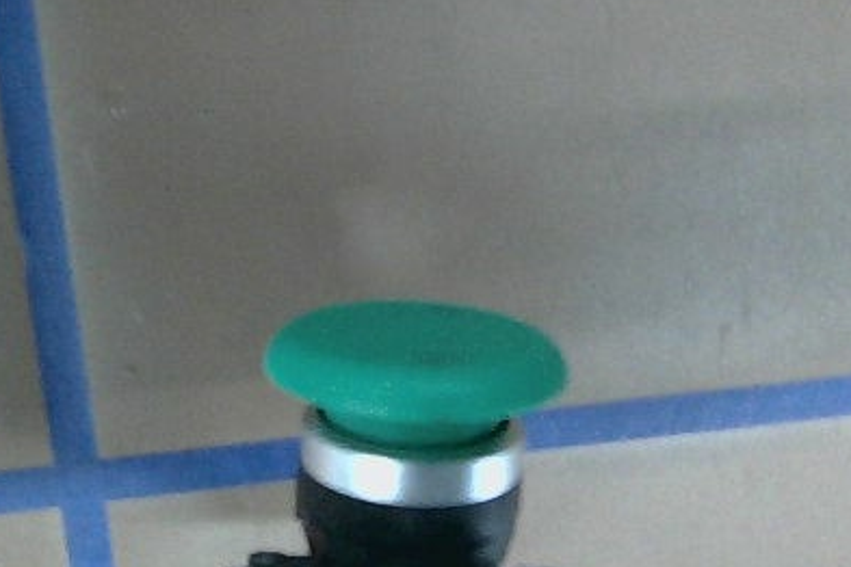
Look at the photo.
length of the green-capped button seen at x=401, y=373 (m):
0.04
